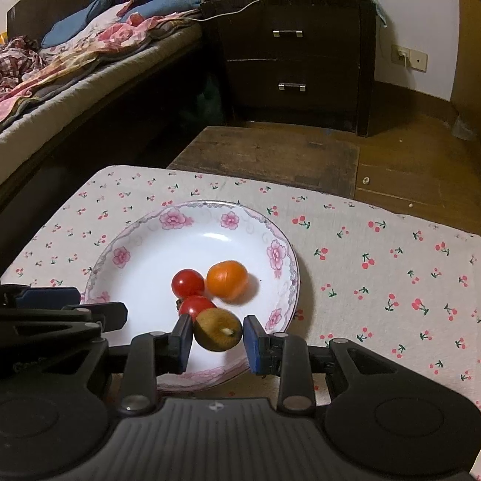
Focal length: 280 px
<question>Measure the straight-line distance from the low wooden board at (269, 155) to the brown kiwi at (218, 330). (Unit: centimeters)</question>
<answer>31.9 centimeters</answer>
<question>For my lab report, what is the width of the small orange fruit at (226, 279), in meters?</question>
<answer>0.036 meters</answer>
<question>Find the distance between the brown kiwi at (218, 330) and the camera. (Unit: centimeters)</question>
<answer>13.8 centimeters</answer>
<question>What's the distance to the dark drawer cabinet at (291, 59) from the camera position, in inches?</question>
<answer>27.5 inches</answer>
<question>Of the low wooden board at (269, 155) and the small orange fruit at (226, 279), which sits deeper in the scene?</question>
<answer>the low wooden board</answer>
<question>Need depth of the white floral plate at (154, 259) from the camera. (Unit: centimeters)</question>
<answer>27.5 centimeters</answer>
